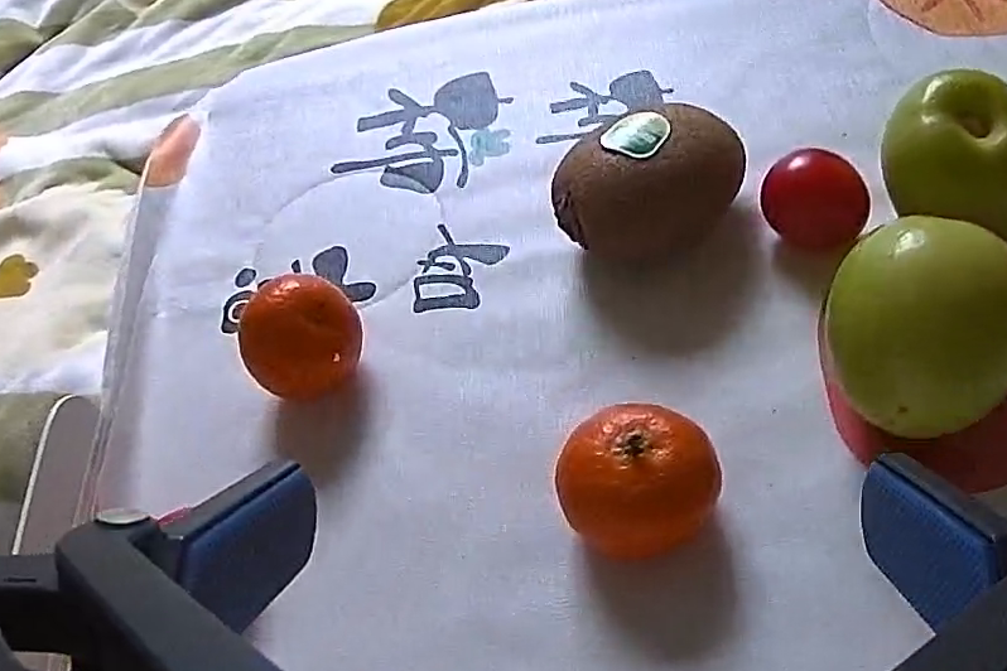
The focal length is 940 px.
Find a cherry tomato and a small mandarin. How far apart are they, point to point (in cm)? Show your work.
Cherry tomato: at (813, 199), depth ≈ 27.1 cm
Small mandarin: at (637, 482), depth ≈ 20.7 cm
Difference across the image ≈ 8.7 cm
Depth difference = 27.1 - 20.7 = 6.4 cm
Total distance = sqrt(difference across the image^2 + depth difference^2) = sqrt(8.7^2 + 6.4^2) = 10.8 cm
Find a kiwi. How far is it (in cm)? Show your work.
Pixel: (646, 182)
Edges: (563, 231), (739, 136)
Size in the image = sqrt((739 - 563)^2 + (231 - 136)^2) = 200 px
Actual size ≈ 6.1 cm
Depth = focal length * actual size / size in the image = 940 * 6.1 / 200 = 28.7 cm
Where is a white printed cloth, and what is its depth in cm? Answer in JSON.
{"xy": [481, 642], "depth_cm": 21.1}
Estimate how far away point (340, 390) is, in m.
0.27
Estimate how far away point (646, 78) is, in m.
0.36
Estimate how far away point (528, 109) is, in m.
0.35
